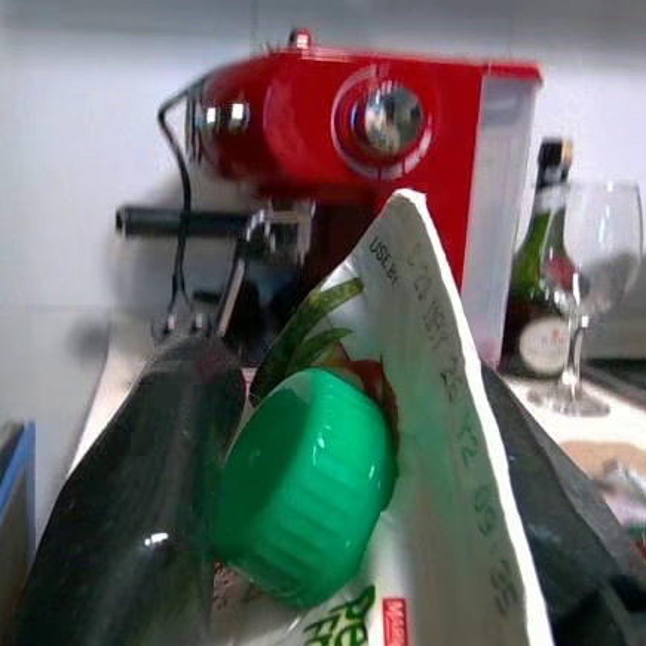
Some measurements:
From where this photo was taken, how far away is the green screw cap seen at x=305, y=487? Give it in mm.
73 millimetres
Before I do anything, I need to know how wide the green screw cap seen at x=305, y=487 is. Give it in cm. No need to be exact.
2 centimetres
